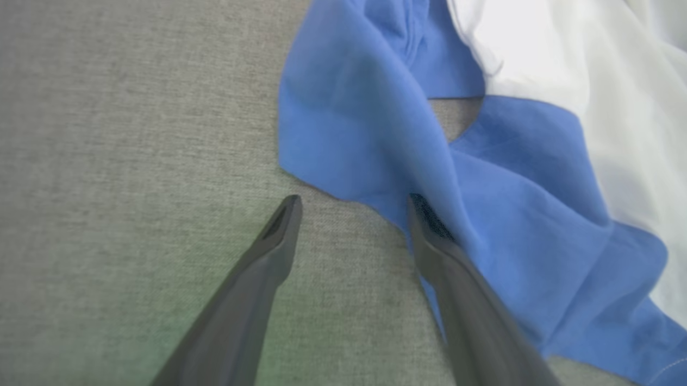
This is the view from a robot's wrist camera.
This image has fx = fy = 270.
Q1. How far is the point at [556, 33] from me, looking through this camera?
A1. roughly 13.5 cm

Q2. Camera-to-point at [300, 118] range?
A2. roughly 10.2 cm

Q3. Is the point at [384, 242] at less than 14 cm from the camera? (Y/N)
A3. Y

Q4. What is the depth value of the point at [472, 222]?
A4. roughly 9.3 cm

